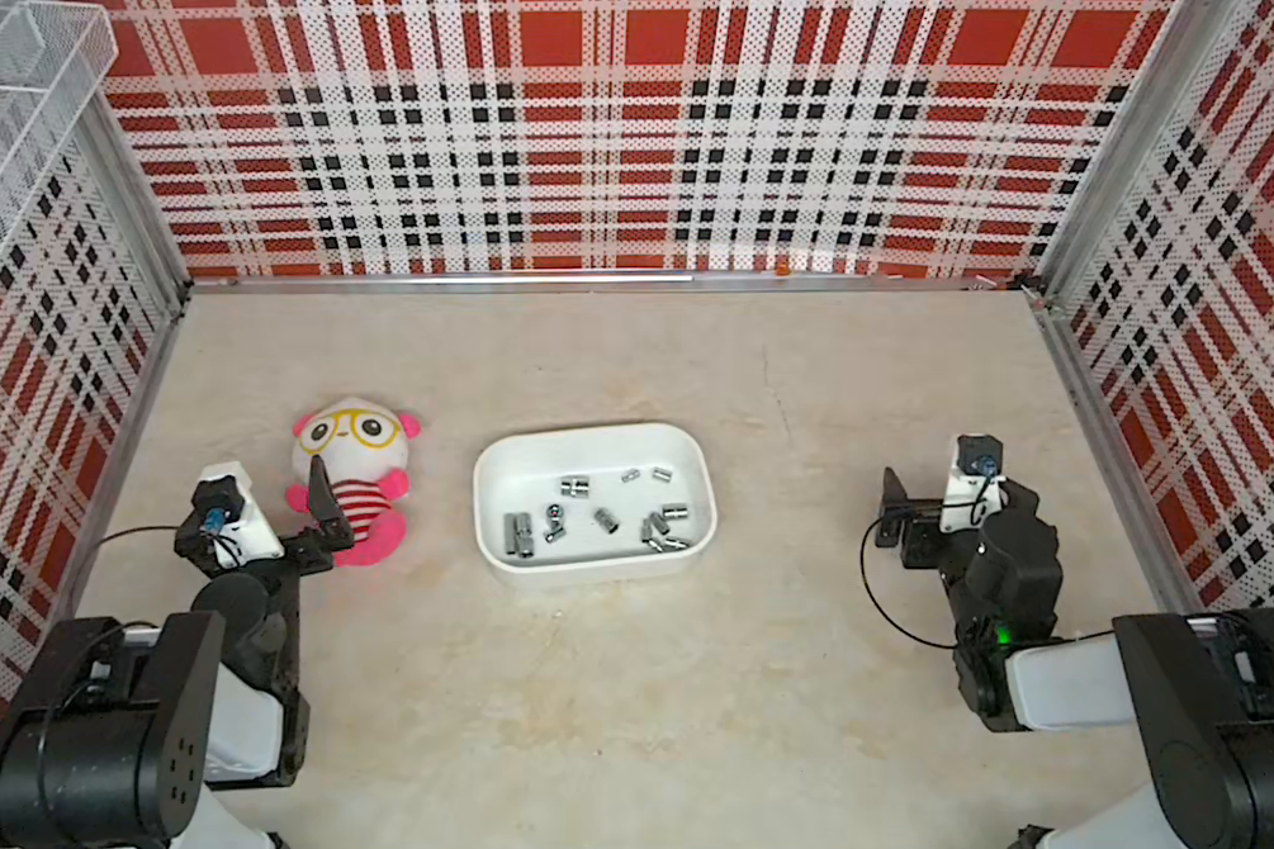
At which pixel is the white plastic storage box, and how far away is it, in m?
(549, 497), 1.017 m
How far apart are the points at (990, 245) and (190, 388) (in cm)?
105.1
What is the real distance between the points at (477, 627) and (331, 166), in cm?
59.3
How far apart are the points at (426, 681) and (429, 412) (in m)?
0.328
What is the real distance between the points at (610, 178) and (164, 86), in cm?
53.0
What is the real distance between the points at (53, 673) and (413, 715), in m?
0.428
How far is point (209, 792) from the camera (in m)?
0.673
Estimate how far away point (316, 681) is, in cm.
91.5
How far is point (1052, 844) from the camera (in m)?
0.654
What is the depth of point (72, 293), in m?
1.045
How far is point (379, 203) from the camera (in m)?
1.206
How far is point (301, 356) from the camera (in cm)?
116.8
